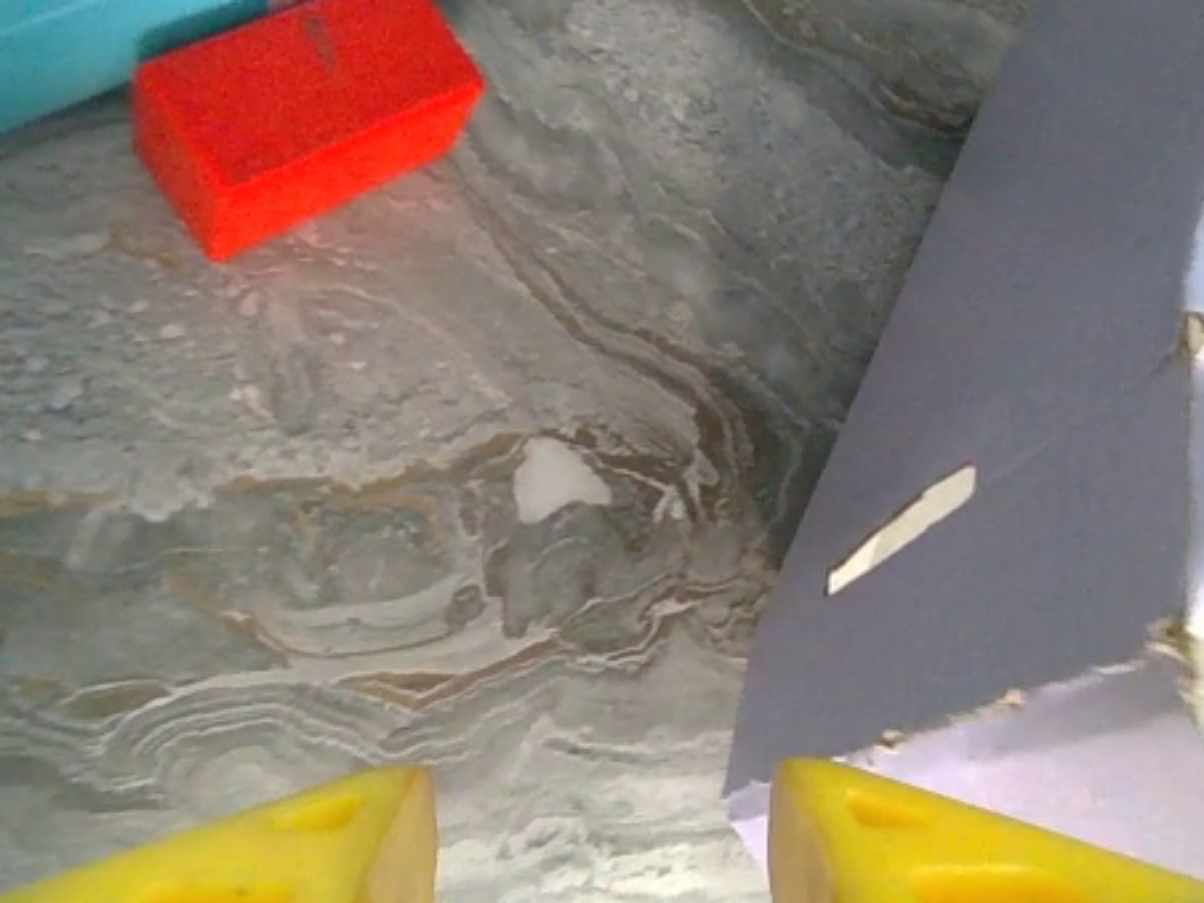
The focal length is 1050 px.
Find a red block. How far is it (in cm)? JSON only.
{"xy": [304, 107], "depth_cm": 19.2}
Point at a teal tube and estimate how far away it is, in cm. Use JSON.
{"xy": [65, 1], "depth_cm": 17.7}
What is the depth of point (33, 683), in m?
0.177
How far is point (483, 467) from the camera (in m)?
0.219
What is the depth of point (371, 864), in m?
0.072
